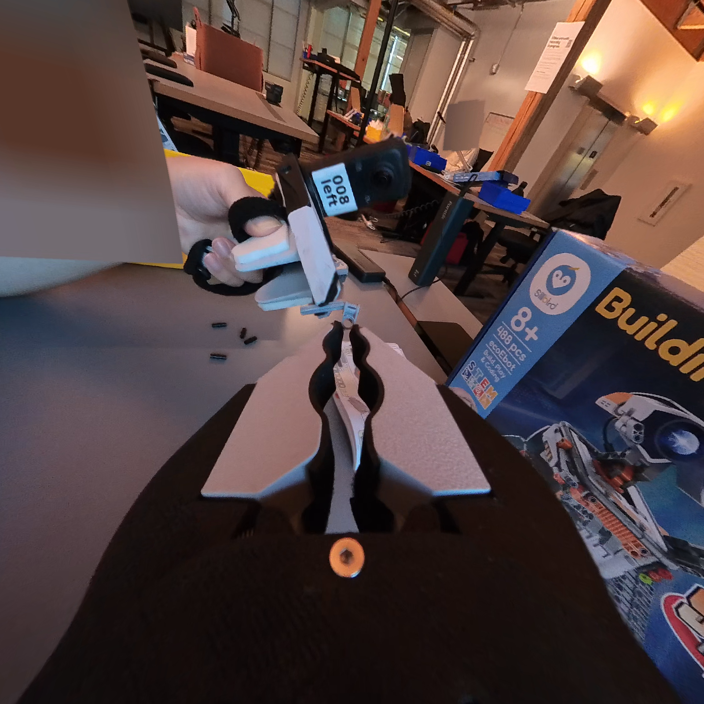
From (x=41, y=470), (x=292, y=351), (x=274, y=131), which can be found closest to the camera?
(x=41, y=470)

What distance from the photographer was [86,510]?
19.6cm

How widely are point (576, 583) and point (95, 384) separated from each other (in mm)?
340

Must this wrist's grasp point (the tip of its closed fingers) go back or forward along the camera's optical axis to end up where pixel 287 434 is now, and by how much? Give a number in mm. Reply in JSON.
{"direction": "back", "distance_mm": 75}

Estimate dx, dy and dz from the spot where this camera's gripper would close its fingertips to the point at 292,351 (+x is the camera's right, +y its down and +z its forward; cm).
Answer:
(-7.3, 1.3, 21.5)

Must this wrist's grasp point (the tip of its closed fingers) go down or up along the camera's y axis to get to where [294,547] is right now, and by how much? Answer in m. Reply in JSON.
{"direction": "down", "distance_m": 0.047}

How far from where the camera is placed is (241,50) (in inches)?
80.14

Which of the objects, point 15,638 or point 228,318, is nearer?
point 15,638

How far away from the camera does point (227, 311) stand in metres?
0.39

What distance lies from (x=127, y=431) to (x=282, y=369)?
219 millimetres

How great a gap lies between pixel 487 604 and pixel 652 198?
7545mm

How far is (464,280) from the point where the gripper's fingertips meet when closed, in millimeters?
2513

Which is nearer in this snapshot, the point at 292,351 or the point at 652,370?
the point at 652,370

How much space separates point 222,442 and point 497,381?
261 millimetres

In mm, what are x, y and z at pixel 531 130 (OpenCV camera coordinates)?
(1682, -2073, 2767)

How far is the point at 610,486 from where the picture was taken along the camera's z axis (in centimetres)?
18.9

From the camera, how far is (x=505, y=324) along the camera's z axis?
26.9 cm

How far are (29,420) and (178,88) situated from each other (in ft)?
4.84

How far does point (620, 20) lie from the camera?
400.9 centimetres

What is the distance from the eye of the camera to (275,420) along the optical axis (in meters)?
0.08

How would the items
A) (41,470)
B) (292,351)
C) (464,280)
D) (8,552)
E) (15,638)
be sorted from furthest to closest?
1. (464,280)
2. (292,351)
3. (41,470)
4. (8,552)
5. (15,638)

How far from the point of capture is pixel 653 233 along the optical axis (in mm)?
4918

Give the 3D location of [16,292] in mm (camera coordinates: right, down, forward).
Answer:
(-305, -55, 269)

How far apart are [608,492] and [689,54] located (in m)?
7.89

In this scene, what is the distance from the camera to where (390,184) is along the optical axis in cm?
24.7

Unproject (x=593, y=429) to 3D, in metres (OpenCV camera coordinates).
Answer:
(0.163, 0.052, 0.199)
